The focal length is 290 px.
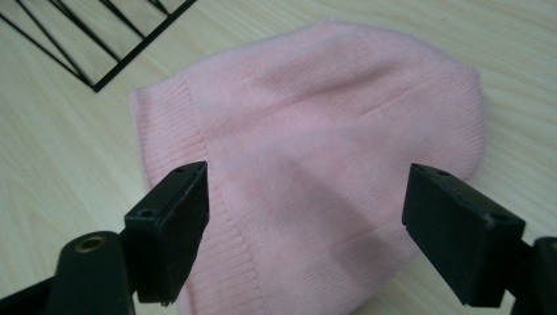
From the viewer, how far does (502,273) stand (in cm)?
6.6

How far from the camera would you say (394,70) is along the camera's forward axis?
16.3 cm

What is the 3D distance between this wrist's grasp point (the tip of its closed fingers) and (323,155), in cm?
5.2

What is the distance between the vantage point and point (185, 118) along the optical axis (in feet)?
0.625

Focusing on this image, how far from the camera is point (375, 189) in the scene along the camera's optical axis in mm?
150

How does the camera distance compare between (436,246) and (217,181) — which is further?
(217,181)

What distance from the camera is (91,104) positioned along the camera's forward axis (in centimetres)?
25.0

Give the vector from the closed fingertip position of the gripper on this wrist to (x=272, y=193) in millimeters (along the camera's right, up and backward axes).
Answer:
(-12, -14, -51)

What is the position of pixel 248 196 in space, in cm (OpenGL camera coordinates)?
(-1.7, -2.3, -16.5)

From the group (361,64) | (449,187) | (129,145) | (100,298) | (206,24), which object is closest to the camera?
(100,298)

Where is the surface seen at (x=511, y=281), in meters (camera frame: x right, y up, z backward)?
(0.054, -0.029, -0.065)

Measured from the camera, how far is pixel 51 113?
0.257m

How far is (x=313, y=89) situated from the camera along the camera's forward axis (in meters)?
0.176

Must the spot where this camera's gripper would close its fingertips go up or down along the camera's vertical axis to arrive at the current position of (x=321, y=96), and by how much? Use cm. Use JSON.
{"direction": "up", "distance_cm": 4.4}

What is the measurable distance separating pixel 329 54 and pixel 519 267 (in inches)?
5.39

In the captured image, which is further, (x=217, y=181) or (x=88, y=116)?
(x=88, y=116)

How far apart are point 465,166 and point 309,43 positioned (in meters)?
0.109

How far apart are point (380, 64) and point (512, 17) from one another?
120mm

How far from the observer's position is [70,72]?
0.877 ft

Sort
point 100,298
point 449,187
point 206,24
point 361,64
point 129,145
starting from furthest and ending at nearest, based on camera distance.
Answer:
point 206,24
point 129,145
point 361,64
point 449,187
point 100,298

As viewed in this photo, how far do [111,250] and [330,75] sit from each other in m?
0.146

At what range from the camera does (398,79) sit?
0.163 meters

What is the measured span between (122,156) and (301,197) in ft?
0.503

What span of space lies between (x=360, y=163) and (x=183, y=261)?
0.108 metres

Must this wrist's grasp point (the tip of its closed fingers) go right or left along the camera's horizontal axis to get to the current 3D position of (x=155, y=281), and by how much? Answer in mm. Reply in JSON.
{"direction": "left", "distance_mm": 38}

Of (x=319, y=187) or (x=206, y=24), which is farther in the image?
(x=206, y=24)

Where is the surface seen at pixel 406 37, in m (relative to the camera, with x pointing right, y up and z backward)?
(0.074, 0.070, -0.164)
